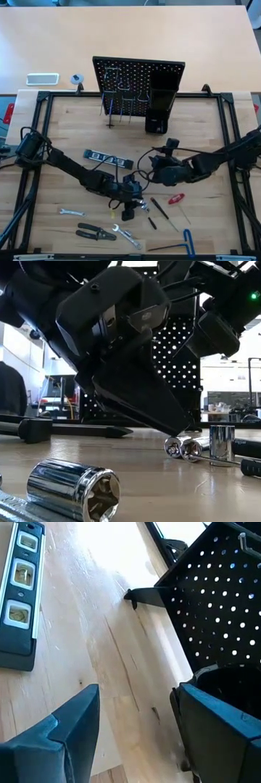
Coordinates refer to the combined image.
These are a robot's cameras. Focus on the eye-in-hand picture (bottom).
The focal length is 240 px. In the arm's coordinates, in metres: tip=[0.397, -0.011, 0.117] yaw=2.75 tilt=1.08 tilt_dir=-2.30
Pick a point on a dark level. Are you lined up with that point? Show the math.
Dark level: pixel (17, 598)
Spot straight below the gripper: (49, 750)
Error right in the picture ≈ -0.063 m
Error up in the picture ≈ 0.135 m
Picture right, in the arm's axes = (cos(yaw), sin(yaw)) = (cos(2.75), sin(2.75)) = (-0.924, 0.382)
Picture up, in the arm's axes = (-sin(yaw), cos(yaw)) = (-0.382, -0.924)
Move = error right · picture right + error up · picture up = -0.063 · (-0.924, 0.382) + 0.135 · (-0.382, -0.924) = (0.007, -0.149) m
Goal = tip + move = (0.397, -0.011) + (0.007, -0.149) = (0.404, -0.160) m
Distance to move = √(0.007² + (-0.149)²) = 0.149 m
Lined up (within 0.02 m)? 0.149 ≥ 0.02, so no
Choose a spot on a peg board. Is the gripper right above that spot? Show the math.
Peg board: pixel (259, 616)
Spot straight below the gripper: (49, 750)
Error right in the picture ≈ 0.186 m
Error up in the picture ≈ 0.147 m
Picture right, in the arm's axes = (cos(yaw), sin(yaw)) = (cos(2.75), sin(2.75)) = (-0.924, 0.382)
Picture up, in the arm's axes = (-sin(yaw), cos(yaw)) = (-0.382, -0.924)
Move = error right · picture right + error up · picture up = 0.186 · (-0.924, 0.382) + 0.147 · (-0.382, -0.924) = (-0.228, -0.065) m
Goal = tip + move = (0.397, -0.011) + (-0.228, -0.065) = (0.169, -0.076) m
Distance to move = √((-0.228)² + (-0.065)²) = 0.237 m
Lined up (within 0.02 m)? 0.237 ≥ 0.02, so no
